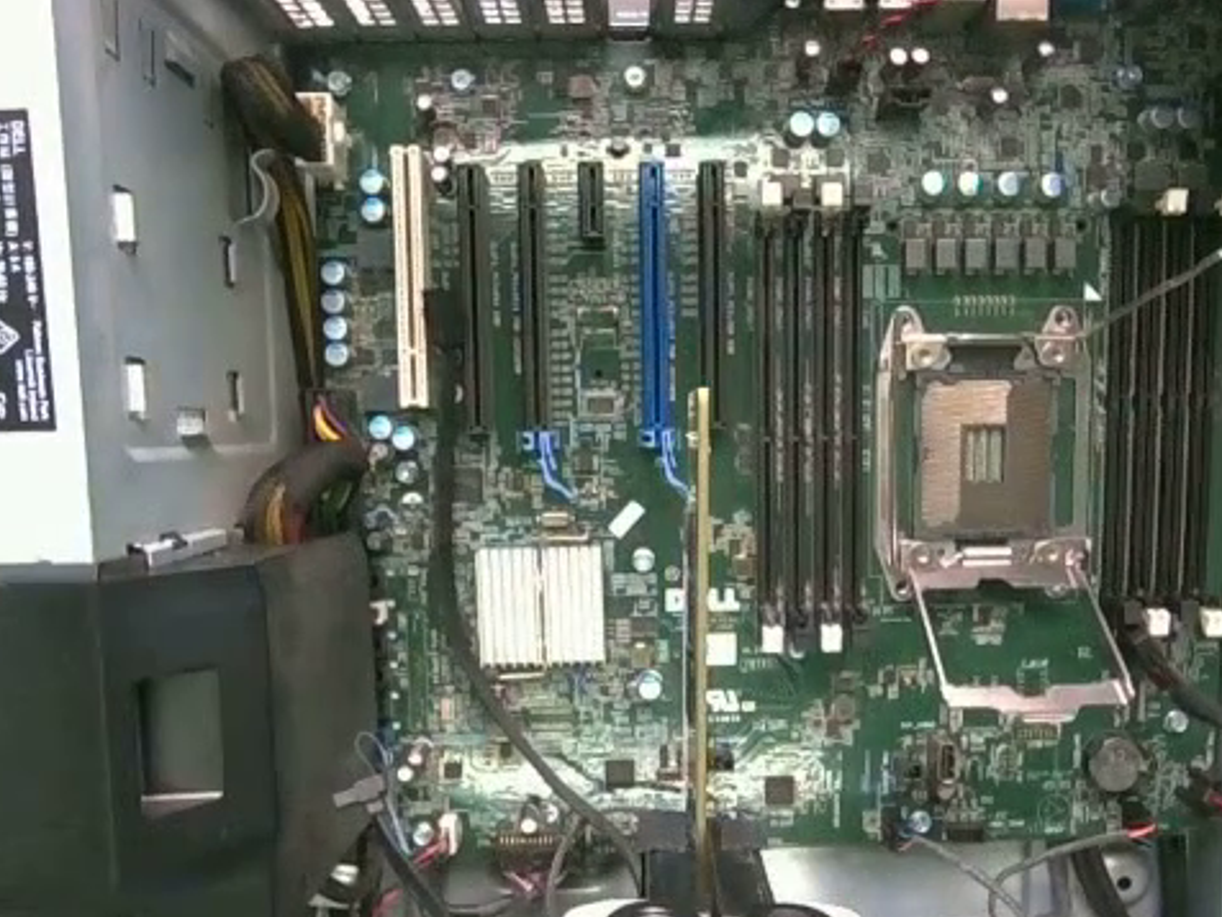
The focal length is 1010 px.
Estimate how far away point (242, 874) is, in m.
0.242
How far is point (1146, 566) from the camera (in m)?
0.361
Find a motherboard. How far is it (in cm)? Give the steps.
Position in the image: (845, 384)
Endpoints: (770, 20), (821, 840)
Size in pixels = √((821 - 770)² + (840 - 20)²) = 822 px
Physical size ≈ 29.2 cm
Distance = focal length · physical size / size in pixels = 1010 · 29.2 / 822 = 35.9 cm
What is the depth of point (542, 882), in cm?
36.8
